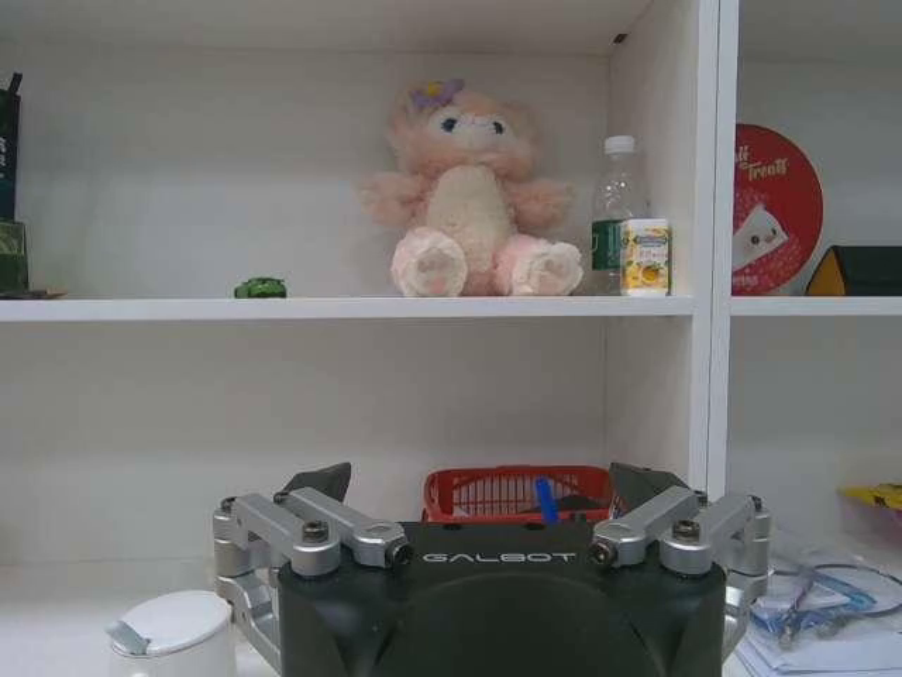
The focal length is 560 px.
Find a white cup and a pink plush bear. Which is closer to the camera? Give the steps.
White cup: at (172, 632), depth ≈ 41.6 cm
Pink plush bear: at (470, 198), depth ≈ 62.5 cm
Compare the depths: 41.6 < 62.5
Answer: white cup
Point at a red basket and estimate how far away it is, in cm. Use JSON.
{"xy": [519, 492], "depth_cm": 76.7}
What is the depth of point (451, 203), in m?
0.62
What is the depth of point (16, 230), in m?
0.61
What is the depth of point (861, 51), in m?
0.73
